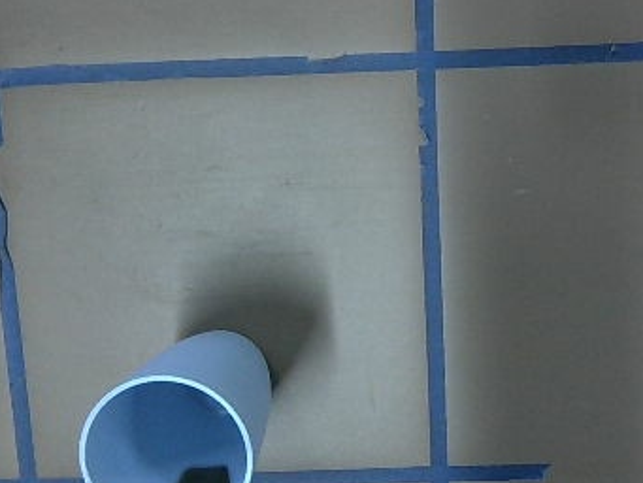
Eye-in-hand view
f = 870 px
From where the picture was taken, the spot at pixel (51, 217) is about 20.2in away.
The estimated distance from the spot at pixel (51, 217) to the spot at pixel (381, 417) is 8.6in.
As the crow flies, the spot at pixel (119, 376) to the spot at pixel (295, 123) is 7.1in.
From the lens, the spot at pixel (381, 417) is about 20.3in away.
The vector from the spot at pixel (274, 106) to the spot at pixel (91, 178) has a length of 4.4in.
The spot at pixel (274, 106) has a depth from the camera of 18.9in.
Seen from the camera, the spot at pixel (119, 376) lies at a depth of 20.9in.
